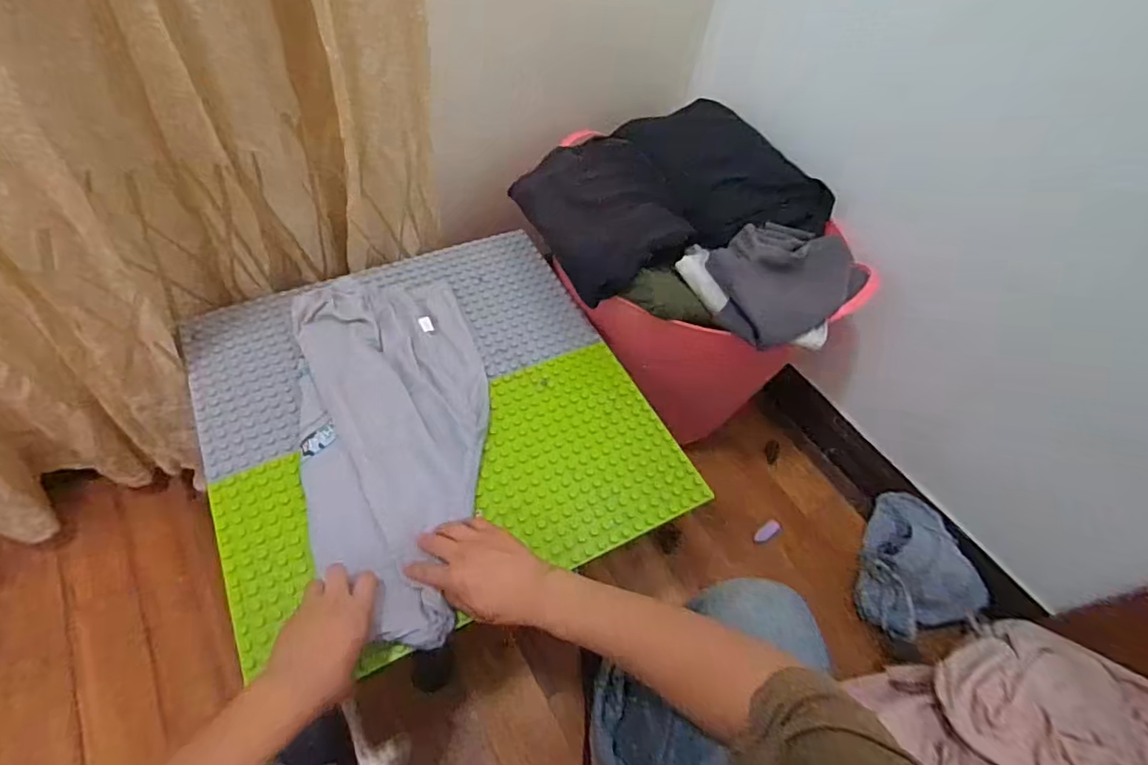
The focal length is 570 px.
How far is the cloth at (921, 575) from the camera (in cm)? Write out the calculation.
Endpoints: (908, 492), (908, 641)
Real size ≈ 22.8 cm
Apparent size = 641 - 492 = 149 px
Distance from the camera = focal length × real size / apparent size = 570 × 22.8 / 149 = 87.2 cm
